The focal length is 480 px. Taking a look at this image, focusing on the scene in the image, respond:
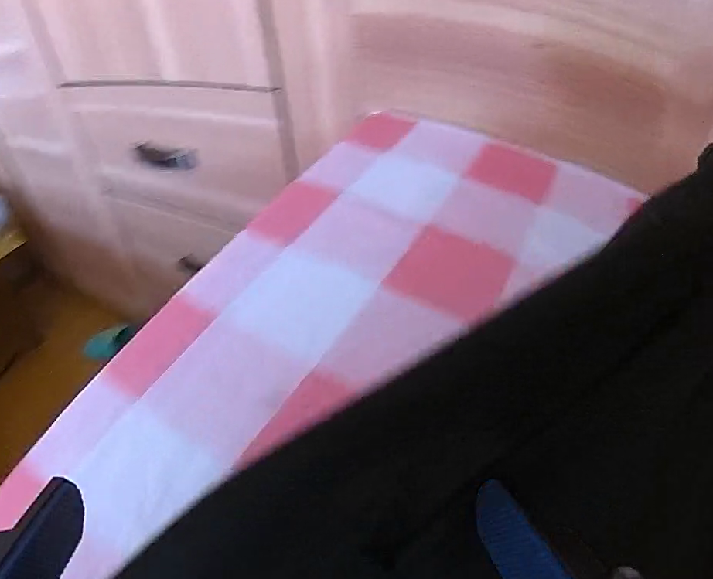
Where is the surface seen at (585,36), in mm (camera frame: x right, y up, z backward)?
(155, 169, -258)

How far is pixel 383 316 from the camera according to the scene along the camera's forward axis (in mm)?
228

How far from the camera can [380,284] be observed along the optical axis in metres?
0.242

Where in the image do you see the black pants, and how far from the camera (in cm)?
[555,458], 18.4 cm

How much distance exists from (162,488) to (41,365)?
107.1 centimetres

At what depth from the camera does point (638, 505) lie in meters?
0.169

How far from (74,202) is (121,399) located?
759 mm

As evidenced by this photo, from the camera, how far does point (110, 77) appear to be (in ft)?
1.647

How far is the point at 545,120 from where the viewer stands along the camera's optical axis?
31.5cm

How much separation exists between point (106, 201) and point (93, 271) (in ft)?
1.093

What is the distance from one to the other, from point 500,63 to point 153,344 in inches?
11.45

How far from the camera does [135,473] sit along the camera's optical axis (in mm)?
170

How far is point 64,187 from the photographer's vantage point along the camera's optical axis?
767mm

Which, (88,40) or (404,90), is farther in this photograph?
(88,40)

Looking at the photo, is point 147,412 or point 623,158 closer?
point 147,412

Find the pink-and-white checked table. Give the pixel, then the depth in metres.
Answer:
[362, 241], 0.265 metres

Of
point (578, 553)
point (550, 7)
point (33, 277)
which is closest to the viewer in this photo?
point (578, 553)

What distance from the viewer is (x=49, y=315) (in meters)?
1.092

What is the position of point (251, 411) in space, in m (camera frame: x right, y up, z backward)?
(-0.043, -0.051, -0.192)
